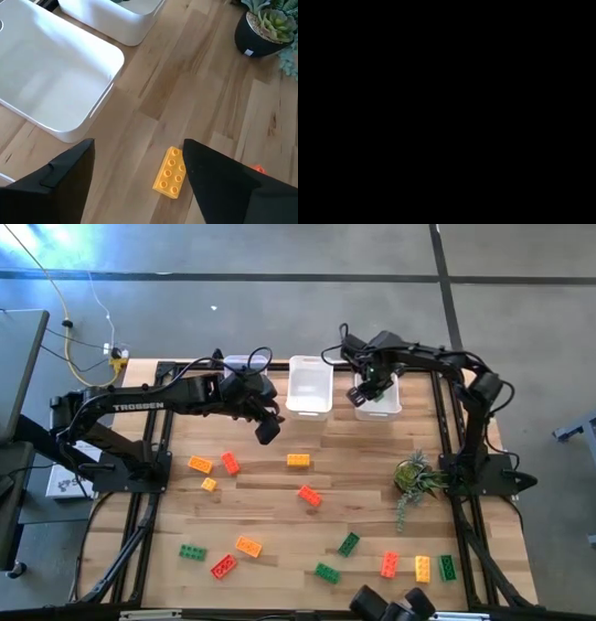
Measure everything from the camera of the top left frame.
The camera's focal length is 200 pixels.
To line the gripper up with the yellow brick at (170, 172), it should move 5.2cm right and 11.0cm down.
From where the picture was taken, the yellow brick at (170, 172) is about 26.8cm away.
